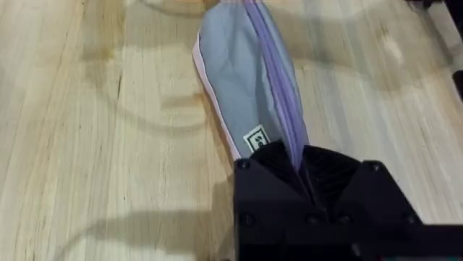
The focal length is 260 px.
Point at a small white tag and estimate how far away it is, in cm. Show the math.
Position in the image: (256, 138)
Opposite edges: (247, 144), (265, 133)
Size in pixels = sqrt((265 - 247)^2 + (144 - 133)^2) = 21 px
Actual size ≈ 1.7 cm
Distance from the camera = focal length * actual size / size in pixels = 260 * 1.7 / 21 = 21.0 cm
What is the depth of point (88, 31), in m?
0.308
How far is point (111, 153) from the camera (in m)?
0.258
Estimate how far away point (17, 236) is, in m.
0.223
